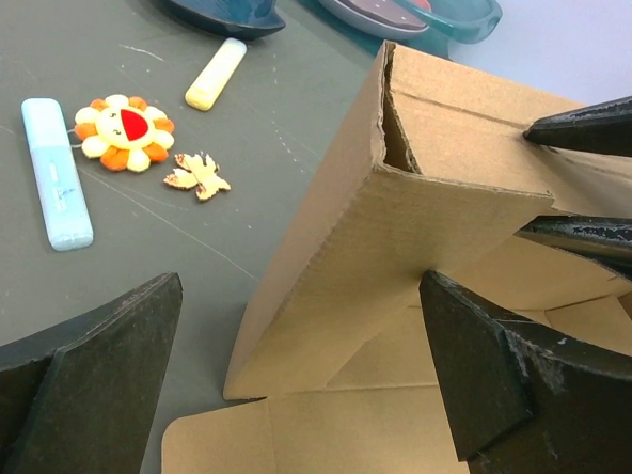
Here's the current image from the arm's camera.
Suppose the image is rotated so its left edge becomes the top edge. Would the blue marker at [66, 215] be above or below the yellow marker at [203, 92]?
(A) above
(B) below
A

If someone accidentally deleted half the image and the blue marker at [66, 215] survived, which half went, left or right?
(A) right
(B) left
A

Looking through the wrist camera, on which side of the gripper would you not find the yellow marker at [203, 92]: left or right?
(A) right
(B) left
A

